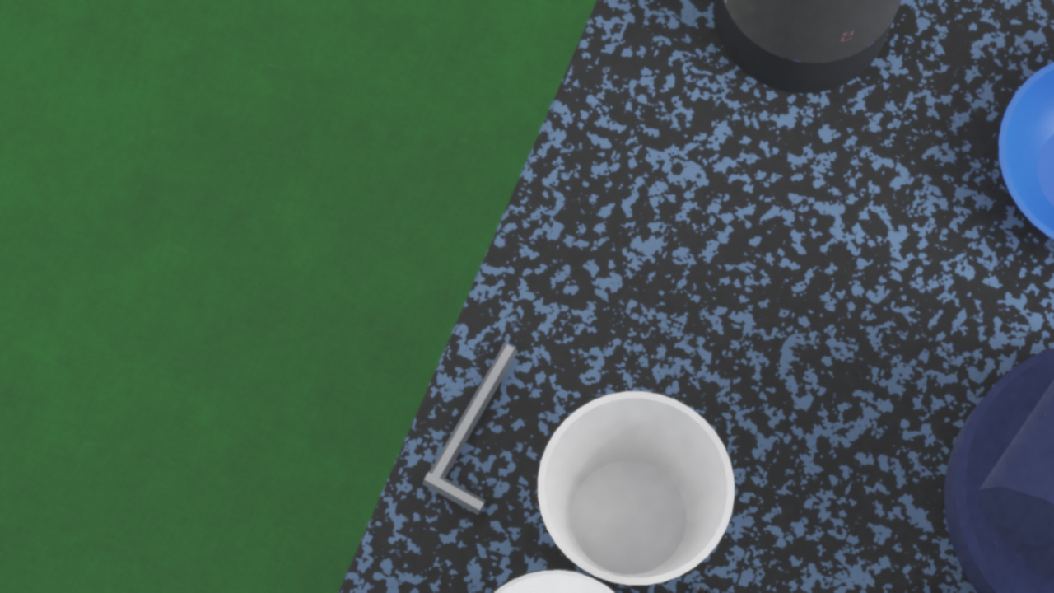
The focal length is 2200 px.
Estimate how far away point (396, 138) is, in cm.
175.6
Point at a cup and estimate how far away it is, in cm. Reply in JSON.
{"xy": [636, 487], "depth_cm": 102.5}
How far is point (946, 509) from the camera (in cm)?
101.8
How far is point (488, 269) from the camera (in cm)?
105.9
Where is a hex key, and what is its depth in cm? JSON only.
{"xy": [464, 431], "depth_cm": 103.0}
